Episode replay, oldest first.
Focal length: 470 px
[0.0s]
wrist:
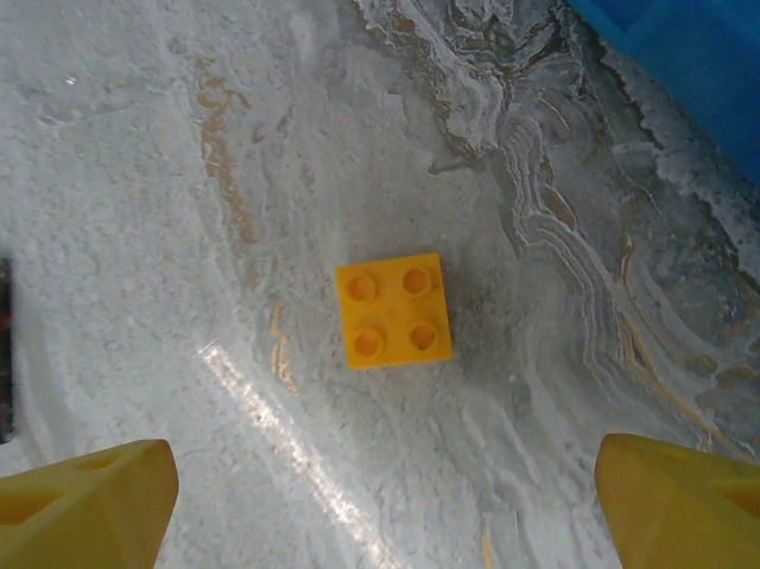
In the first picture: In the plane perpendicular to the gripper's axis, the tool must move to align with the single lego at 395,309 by 0.3 centimetres to the right and 0.7 centimetres up.
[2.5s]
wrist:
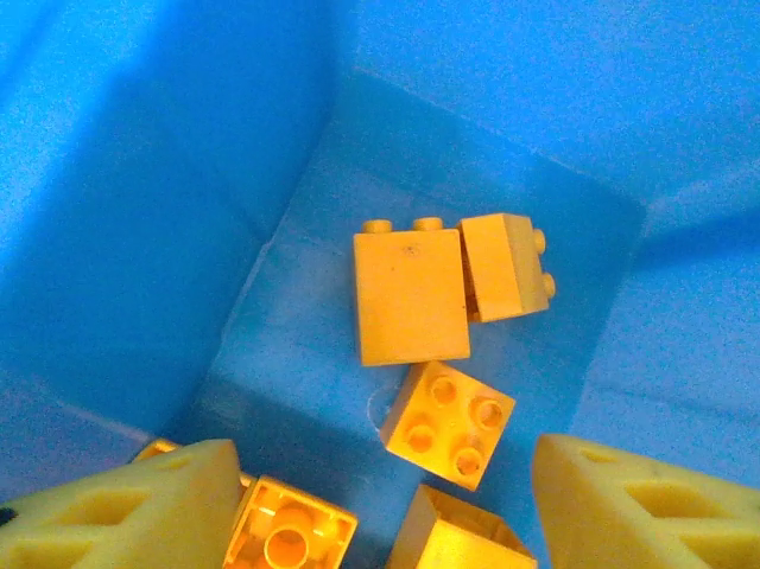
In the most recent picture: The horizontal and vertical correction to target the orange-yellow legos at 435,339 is 1.5 centimetres to the right and 0.0 centimetres up.
